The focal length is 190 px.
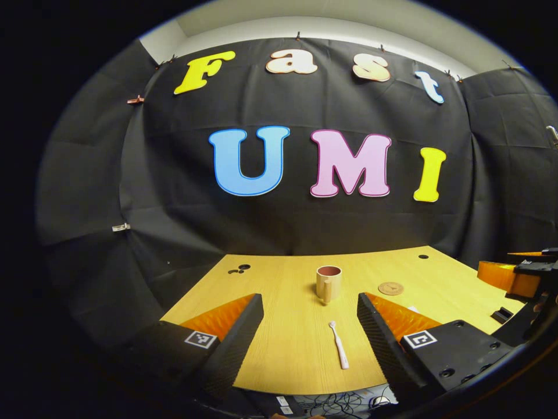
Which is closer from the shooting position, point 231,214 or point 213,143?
point 213,143

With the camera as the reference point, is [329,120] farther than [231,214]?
No

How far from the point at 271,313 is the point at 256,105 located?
2.826 feet

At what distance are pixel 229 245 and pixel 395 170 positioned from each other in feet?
2.84

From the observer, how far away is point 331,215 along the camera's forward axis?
781 millimetres

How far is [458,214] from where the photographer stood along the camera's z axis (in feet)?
2.25

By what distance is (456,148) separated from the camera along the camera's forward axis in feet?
1.97

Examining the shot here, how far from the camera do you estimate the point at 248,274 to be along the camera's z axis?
0.68 meters

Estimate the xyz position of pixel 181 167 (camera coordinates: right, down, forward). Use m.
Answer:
(-0.455, -0.213, 0.751)

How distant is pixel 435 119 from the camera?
58.6 cm

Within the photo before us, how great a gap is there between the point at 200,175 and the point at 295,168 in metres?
0.42

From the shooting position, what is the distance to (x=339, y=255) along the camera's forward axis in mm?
842

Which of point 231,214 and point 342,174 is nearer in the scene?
point 342,174

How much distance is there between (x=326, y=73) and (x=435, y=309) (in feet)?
3.65

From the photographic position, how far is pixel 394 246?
796mm

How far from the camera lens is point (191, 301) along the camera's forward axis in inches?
18.93

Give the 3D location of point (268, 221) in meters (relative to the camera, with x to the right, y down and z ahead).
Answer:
(-0.048, 0.059, 0.812)

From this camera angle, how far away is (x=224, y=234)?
842 millimetres

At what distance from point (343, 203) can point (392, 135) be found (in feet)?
1.39

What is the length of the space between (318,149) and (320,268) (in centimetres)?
51.3

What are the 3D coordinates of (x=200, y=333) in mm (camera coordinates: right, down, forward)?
(-49, 77, 76)
